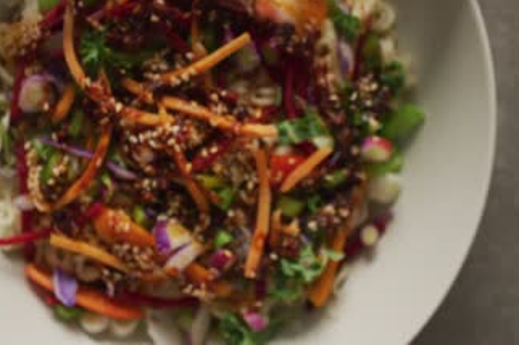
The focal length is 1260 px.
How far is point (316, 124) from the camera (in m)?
0.42
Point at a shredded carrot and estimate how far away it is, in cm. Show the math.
Pixel: (142, 237)
Edges: (99, 216), (229, 292)
Apparent size = √((229 − 99)² + (292 − 216)²) = 151 px
True size ≈ 5.0 cm
Distance = focal length × true size / apparent size = 1260 × 5.0 / 151 = 41.7 cm
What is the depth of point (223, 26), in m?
0.42
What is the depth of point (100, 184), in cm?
42.6
